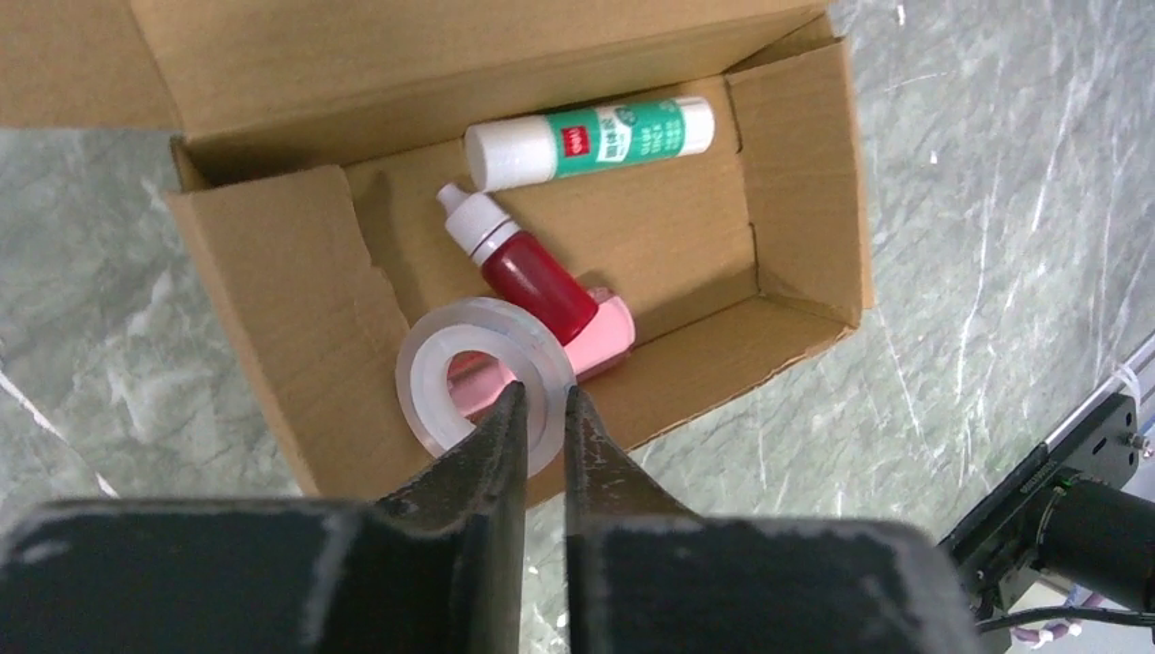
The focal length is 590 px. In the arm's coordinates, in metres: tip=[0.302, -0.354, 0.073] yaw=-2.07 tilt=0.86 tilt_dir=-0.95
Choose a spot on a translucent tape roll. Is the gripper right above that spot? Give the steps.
Translucent tape roll: at (486, 326)
Going straight down, the gripper lands at: (482, 361)
Offset right in the picture ≈ -0.015 m
Offset up in the picture ≈ 0.019 m
Picture right, in the arm's axes = (cos(yaw), sin(yaw)) = (cos(-2.07), sin(-2.07)) = (-0.479, -0.878)
Picture up, in the arm's axes = (-sin(yaw), cos(yaw)) = (0.878, -0.479)
Move = offset right · picture right + offset up · picture up = -0.015 · (-0.479, -0.878) + 0.019 · (0.878, -0.479) = (0.024, 0.004) m
New position = tip + move = (0.302, -0.354) + (0.024, 0.004) = (0.326, -0.350) m
Distance to move = √(0.024² + 0.004²) = 0.024 m
Lined up (within 0.02 m)? 0.024 ≥ 0.02, so no
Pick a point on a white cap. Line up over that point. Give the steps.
White cap: at (478, 225)
Going straight down, the gripper lands at: (482, 361)
Offset right in the picture ≈ -0.007 m
Offset up in the picture ≈ 0.044 m
Picture right, in the arm's axes = (cos(yaw), sin(yaw)) = (cos(-2.07), sin(-2.07)) = (-0.479, -0.878)
Picture up, in the arm's axes = (-sin(yaw), cos(yaw)) = (0.878, -0.479)
Move = offset right · picture right + offset up · picture up = -0.007 · (-0.479, -0.878) + 0.044 · (0.878, -0.479) = (0.042, -0.015) m
New position = tip + move = (0.302, -0.354) + (0.042, -0.015) = (0.344, -0.369) m
Distance to move = √(0.042² + (-0.015)²) = 0.045 m
Lined up before the move (within 0.02 m)? 0.045 ≥ 0.02, so no
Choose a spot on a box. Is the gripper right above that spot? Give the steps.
Box: at (323, 94)
Going straight down, the gripper lands at: (482, 361)
Offset right in the picture ≈ -0.051 m
Offset up in the picture ≈ 0.068 m
Picture right, in the arm's axes = (cos(yaw), sin(yaw)) = (cos(-2.07), sin(-2.07)) = (-0.479, -0.878)
Picture up, in the arm's axes = (-sin(yaw), cos(yaw)) = (0.878, -0.479)
Move = offset right · picture right + offset up · picture up = -0.051 · (-0.479, -0.878) + 0.068 · (0.878, -0.479) = (0.084, 0.012) m
New position = tip + move = (0.302, -0.354) + (0.084, 0.012) = (0.386, -0.342) m
Distance to move = √(0.084² + 0.012²) = 0.085 m
Lined up (within 0.02 m)? 0.085 ≥ 0.02, so no
